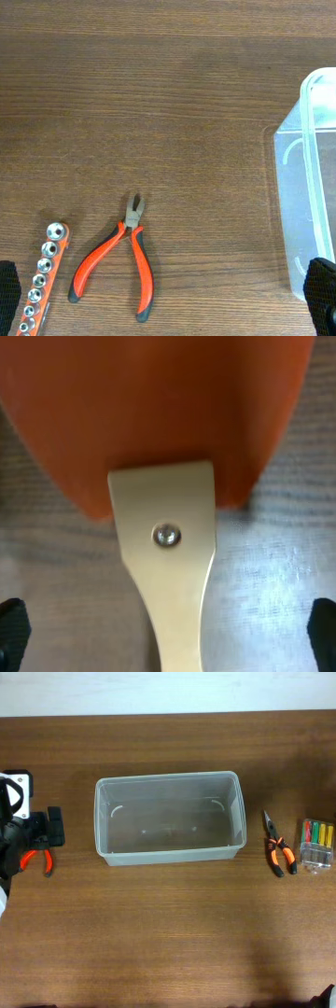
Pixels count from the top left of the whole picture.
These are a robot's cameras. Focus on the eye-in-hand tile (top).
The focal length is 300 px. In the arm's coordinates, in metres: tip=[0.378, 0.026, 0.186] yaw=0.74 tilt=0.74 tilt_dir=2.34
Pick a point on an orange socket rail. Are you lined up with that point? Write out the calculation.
Orange socket rail: at (42, 279)
Going straight down, the gripper lands at: (167, 264)
Gap right in the picture ≈ -0.110 m
Gap up in the picture ≈ -0.014 m
Picture right, in the arm's axes = (cos(yaw), sin(yaw)) = (cos(0.74), sin(0.74)) = (0.738, 0.674)
Picture up, in the arm's axes = (-sin(yaw), cos(yaw)) = (-0.674, 0.738)
Move = gap right × picture right + gap up × picture up = -0.110 × (0.738, 0.674) + (-0.014) × (-0.674, 0.738) = (-0.072, -0.084) m
New position = tip + move = (0.378, 0.026) + (-0.072, -0.084) = (0.306, -0.058) m
Length of the move = √((-0.072)² + (-0.084)²) = 0.111 m
Lined up (within 0.02 m)? 0.111 ≥ 0.02, so no
